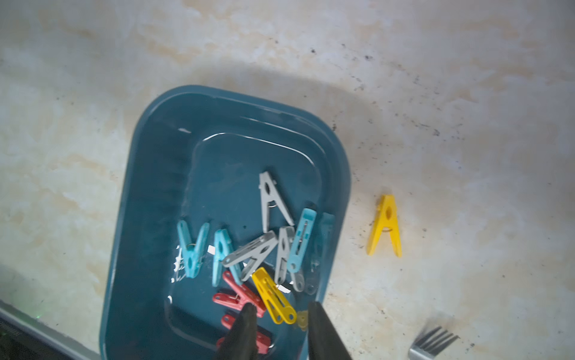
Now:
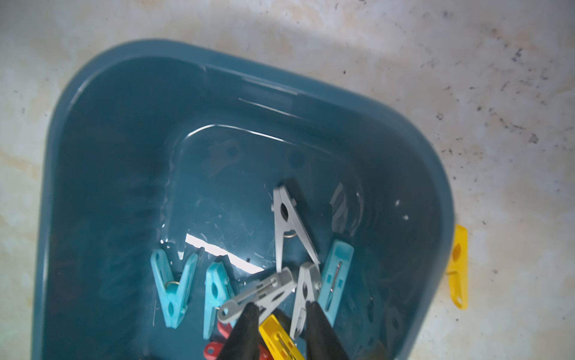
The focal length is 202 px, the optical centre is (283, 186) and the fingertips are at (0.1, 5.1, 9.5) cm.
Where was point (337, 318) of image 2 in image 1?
[304, 258]
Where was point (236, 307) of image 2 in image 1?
[235, 256]
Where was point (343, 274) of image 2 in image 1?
[308, 230]
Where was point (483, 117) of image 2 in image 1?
[400, 120]
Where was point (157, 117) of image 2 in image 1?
[185, 128]
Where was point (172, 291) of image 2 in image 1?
[191, 249]
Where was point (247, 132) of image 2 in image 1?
[242, 136]
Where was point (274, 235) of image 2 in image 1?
[261, 206]
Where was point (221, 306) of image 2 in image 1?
[225, 257]
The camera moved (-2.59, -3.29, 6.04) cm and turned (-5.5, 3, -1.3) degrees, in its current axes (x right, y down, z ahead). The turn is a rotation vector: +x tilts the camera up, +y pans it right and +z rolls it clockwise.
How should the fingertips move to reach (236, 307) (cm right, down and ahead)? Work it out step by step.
Match in image 1: (235, 256)
Lens distortion: small
Corrected for the turn = (235, 256) rotated by (5.5, -3, 1.3) degrees = (224, 235)
Parallax in y = 235 − 307 = -72 px
Pixels from centre = 235 − 186 = 49 px
Depth = (focal length × move down − pixels from centre × move ahead) ÷ parallax = (202 × (-3.29) − 49 × 6.04) ÷ (-72) = (-664.58 − 295.96) ÷ (-72) = -960.54 ÷ (-72) = 13.3 cm
Right of the camera ≈ -3.1 cm
Down from the camera ≈ 7.4 cm
Offset = (right, down, depth) − fingertips = (-3.1, 7.4, 13.3) − (0.1, 5.1, 9.5) = (-3.2, 2.3, 3.8) cm
Between the fingers? no
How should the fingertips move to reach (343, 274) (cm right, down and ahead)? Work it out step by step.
Match in image 1: (308, 230)
Lens distortion: small
Corrected for the turn = (308, 230) rotated by (5.5, -3, 1.3) degrees = (296, 210)
Parallax in y = 210 − 274 = -64 px
Pixels from centre = 210 − 186 = 24 px
Depth = (focal length × move down − pixels from centre × move ahead) ÷ parallax = (202 × (-3.29) − 24 × 6.04) ÷ (-64) = (-664.58 − 144.96) ÷ (-64) = -809.54 ÷ (-64) = 12.6 cm
Right of the camera ≈ 3.8 cm
Down from the camera ≈ 5.1 cm
Offset = (right, down, depth) − fingertips = (3.8, 5.1, 12.6) − (0.1, 5.1, 9.5) = (3.7, 0.0, 3.1) cm
Between the fingers? no
